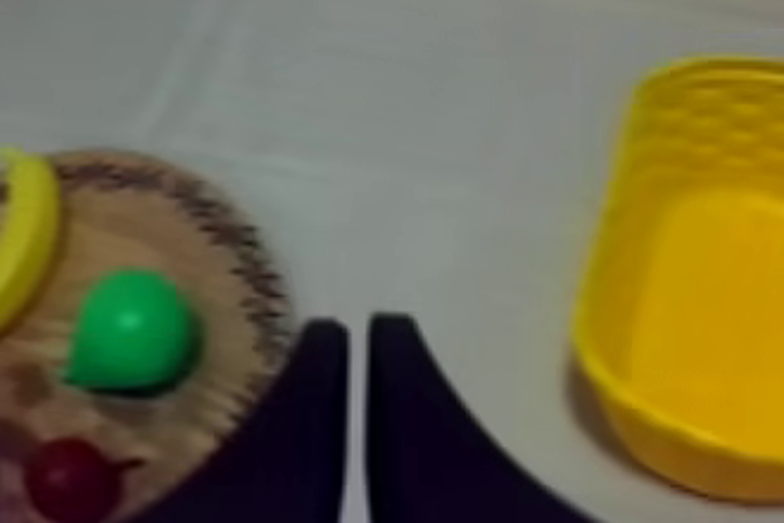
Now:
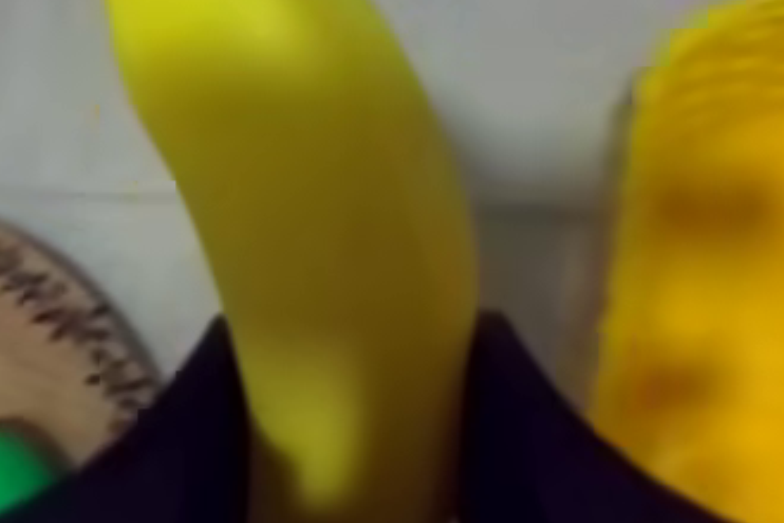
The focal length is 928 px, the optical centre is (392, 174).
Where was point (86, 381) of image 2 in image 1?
[230, 272]
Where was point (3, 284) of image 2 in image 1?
[181, 204]
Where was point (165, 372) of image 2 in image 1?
[294, 278]
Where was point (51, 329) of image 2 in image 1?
[211, 236]
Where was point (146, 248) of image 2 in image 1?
[292, 203]
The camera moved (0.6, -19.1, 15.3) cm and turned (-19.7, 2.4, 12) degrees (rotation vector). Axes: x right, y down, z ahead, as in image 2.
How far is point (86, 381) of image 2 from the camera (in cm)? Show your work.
Match in image 1: (230, 272)
Lens distortion: too large to triangulate
Depth ≈ 36.9 cm
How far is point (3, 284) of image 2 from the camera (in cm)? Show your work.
Match in image 1: (181, 204)
Lens distortion: too large to triangulate
Depth ≈ 38.5 cm
